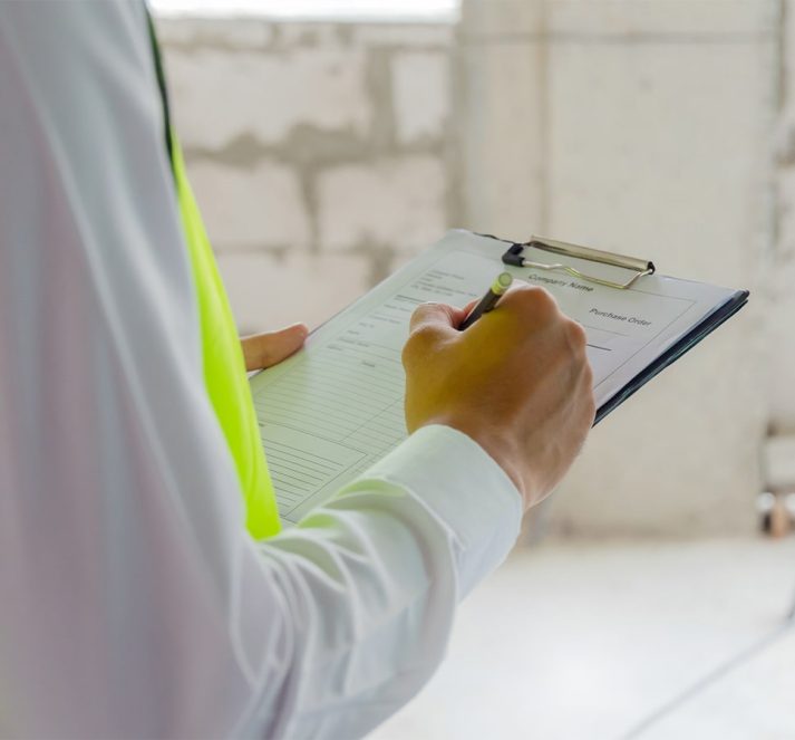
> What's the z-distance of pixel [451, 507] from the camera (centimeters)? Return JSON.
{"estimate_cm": 99.6}
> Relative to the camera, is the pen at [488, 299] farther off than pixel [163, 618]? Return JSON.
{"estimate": true}
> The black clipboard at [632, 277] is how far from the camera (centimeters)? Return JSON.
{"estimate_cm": 128.9}
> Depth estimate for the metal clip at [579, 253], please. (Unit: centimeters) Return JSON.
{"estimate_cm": 134.6}
